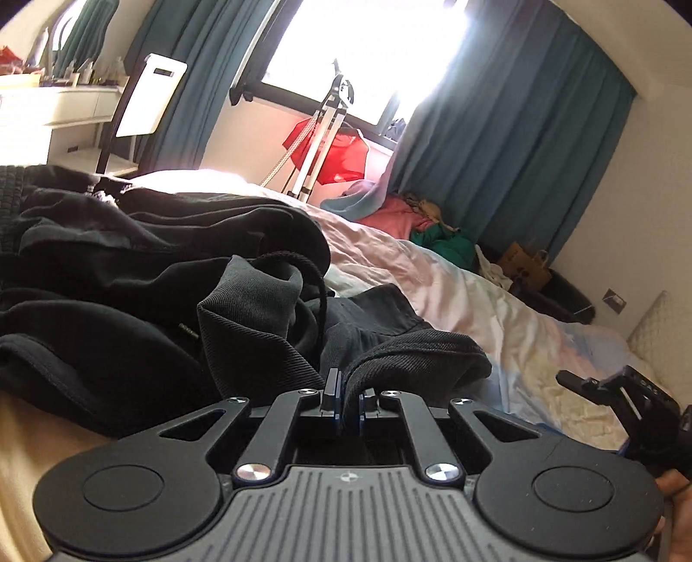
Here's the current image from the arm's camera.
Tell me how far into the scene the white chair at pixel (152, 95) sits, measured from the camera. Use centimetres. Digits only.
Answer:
95.9
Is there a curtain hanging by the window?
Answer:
Yes, a curtain hangs beside the window.
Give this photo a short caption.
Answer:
Gripper holding dark clothing in a sunlit bedroom
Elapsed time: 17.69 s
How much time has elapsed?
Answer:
17.69 s
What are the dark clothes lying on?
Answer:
On the bed
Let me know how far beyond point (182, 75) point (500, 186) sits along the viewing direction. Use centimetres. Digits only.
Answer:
63.6
